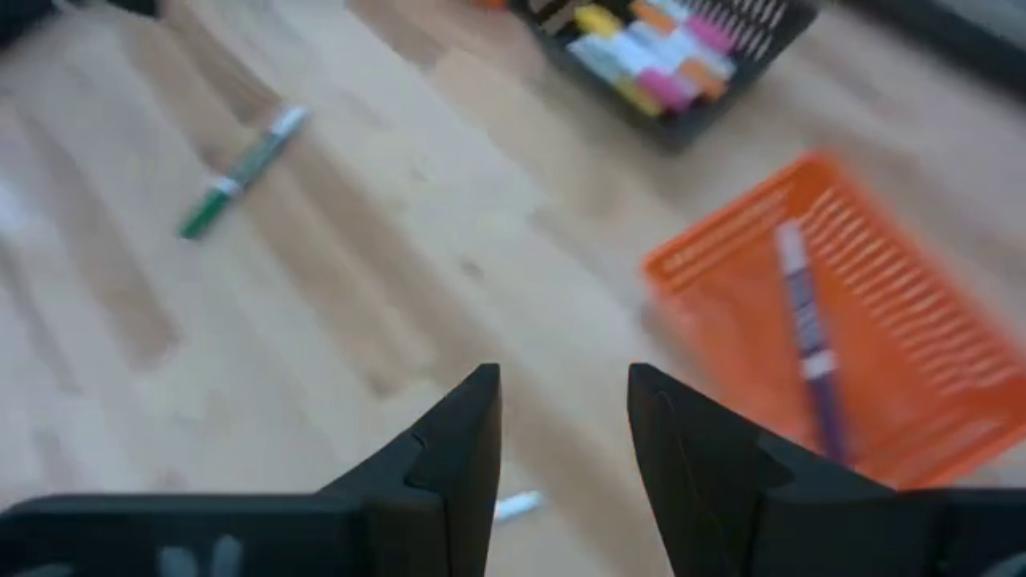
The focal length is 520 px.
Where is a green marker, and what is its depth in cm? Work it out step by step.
Location: (250, 165)
Opposite edges: (183, 236), (304, 109)
Size in the image = √((304 - 183)² + (236 - 109)²) = 175 px
Real size ≈ 13.6 cm
Depth = focal length · real size / size in the image = 520 · 13.6 / 175 = 40.4 cm
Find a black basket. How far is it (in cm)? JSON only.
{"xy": [767, 31], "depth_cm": 31.7}
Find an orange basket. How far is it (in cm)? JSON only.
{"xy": [932, 375], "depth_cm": 26.4}
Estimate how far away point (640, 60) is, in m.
0.339
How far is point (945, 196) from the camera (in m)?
0.296
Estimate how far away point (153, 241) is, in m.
0.411
